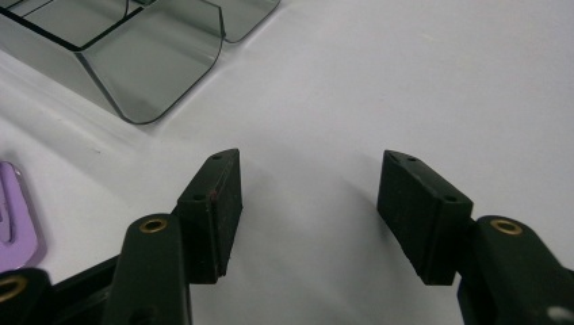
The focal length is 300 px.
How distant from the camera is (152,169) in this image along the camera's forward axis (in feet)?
0.374

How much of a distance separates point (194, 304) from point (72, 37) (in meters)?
0.146

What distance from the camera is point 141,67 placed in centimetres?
10.1

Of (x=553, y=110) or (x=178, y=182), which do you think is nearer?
(x=178, y=182)

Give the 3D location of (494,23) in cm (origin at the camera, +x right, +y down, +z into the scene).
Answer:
(12.1, -8.0, 16.9)

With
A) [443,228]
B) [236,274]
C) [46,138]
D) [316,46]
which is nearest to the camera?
[443,228]

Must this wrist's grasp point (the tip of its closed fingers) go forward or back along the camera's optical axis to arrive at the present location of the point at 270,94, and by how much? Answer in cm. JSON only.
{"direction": "forward", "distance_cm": 2.3}

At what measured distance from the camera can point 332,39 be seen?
0.157 m

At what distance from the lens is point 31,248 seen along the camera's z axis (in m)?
0.092

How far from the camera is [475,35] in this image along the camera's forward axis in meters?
0.163

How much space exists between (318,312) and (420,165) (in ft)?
0.176

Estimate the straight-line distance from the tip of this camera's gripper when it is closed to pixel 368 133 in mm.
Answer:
35

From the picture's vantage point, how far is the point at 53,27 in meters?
0.151

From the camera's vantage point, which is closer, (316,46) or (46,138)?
(46,138)

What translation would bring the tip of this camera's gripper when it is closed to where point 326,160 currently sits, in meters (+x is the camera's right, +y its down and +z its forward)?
(0.007, -0.007, 0.006)

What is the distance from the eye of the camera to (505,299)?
0.046m

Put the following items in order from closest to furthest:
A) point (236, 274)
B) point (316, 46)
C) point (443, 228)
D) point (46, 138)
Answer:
point (443, 228), point (236, 274), point (46, 138), point (316, 46)

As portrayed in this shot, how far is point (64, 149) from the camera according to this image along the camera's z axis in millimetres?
117

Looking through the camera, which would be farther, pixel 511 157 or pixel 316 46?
pixel 316 46

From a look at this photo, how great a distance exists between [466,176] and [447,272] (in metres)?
0.064

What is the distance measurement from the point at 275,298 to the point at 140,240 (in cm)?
5.2

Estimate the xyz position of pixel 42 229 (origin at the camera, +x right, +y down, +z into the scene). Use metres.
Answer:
(-0.084, 0.023, 0.101)

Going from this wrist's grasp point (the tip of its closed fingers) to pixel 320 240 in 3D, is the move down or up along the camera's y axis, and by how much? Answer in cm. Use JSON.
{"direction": "down", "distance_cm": 2.1}

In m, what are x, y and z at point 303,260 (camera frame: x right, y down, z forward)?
(0.006, 0.033, 0.099)

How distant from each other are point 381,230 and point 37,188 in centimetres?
12.7

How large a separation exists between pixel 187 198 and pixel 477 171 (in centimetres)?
11.3

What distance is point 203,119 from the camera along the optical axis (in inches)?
4.99
